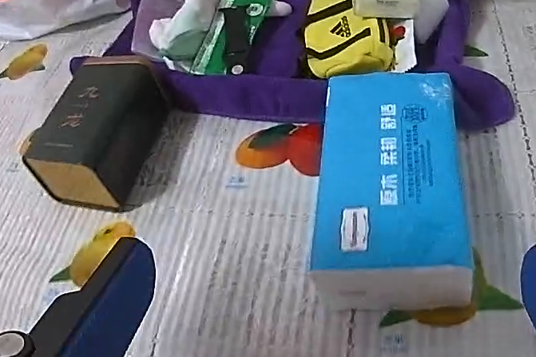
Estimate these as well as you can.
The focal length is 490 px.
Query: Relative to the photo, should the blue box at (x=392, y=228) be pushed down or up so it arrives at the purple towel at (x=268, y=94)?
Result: up
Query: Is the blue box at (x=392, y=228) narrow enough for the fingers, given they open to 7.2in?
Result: yes
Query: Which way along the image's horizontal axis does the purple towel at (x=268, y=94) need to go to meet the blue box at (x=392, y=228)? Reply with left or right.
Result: right
